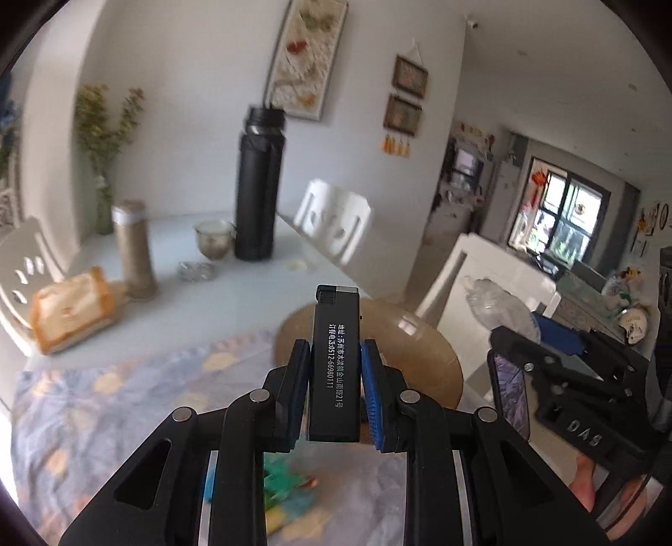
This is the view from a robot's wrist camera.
Query: Please tell me whether the point at (443, 227) or the point at (271, 305) is farther from the camera.
Result: point at (443, 227)
Query: Please tell me whether the point at (227, 212) or the point at (159, 334) is farther from the camera.
Result: point at (227, 212)
Query: Please tell me whether the point at (442, 226) or the point at (481, 256) is farther from the camera.
Result: point at (442, 226)
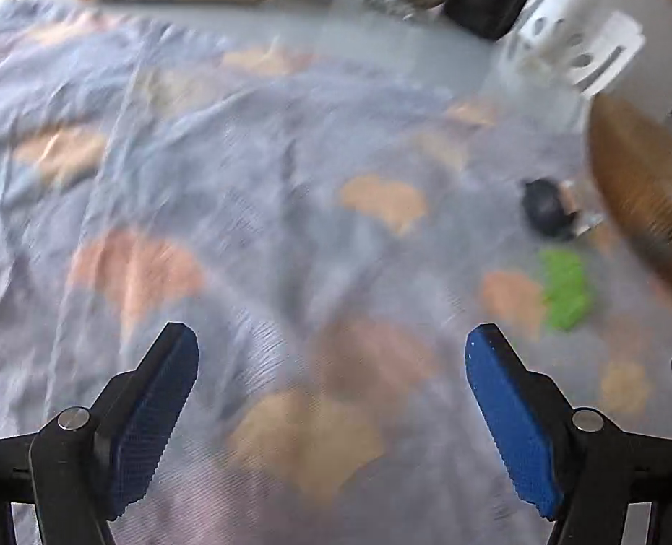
Query: Please tell me whether the point at (618, 291) or the point at (600, 421) is farther from the camera.
Result: point at (618, 291)
Query: Please tell me whether the point at (389, 110) or the point at (662, 412) is farther from the camera.
Result: point at (389, 110)
Query: Please tell me whether the point at (545, 250) or the point at (603, 70) is farther from the camera.
Result: point at (603, 70)
